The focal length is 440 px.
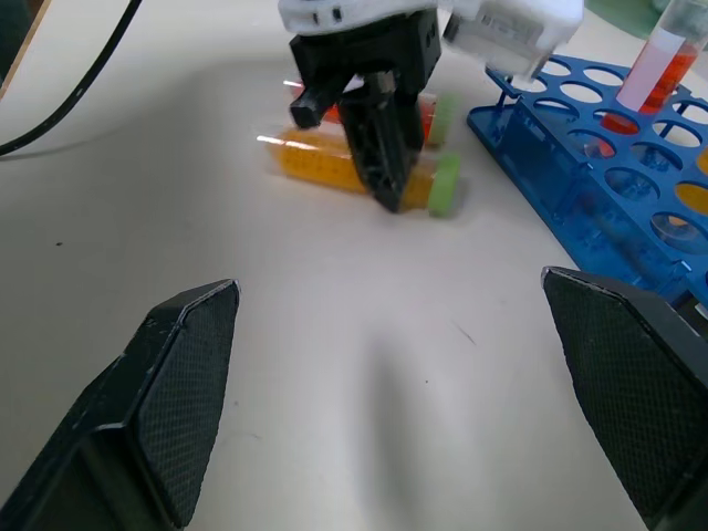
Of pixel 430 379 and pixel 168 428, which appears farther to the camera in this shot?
pixel 430 379

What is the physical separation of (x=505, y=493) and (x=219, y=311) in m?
0.129

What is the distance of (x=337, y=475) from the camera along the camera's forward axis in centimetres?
15.6

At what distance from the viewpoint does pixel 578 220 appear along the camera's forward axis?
0.790 feet

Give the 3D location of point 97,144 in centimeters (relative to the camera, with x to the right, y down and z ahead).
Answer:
(-15.2, -7.3, 26.3)

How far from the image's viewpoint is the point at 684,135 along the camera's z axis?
0.282 metres

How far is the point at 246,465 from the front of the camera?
0.155m

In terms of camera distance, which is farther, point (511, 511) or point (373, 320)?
point (373, 320)

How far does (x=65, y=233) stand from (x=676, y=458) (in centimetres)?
24.8

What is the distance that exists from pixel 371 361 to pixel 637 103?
237mm

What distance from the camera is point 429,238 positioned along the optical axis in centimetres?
24.1

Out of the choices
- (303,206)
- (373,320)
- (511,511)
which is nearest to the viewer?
(511,511)

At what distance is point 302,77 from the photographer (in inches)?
7.94

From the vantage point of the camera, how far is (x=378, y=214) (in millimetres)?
249

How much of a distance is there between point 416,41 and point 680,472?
0.170 m

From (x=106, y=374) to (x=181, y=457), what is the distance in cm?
1.7

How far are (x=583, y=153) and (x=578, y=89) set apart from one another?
0.097m

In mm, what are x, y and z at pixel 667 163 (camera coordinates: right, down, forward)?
(182, -58, 247)

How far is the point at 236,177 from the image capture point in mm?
258

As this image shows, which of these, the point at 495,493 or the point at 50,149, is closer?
the point at 495,493

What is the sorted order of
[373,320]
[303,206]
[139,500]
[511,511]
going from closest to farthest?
[139,500], [511,511], [373,320], [303,206]

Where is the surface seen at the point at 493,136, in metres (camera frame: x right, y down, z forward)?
(0.102, -0.090, 0.306)

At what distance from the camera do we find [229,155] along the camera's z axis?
27.0 centimetres
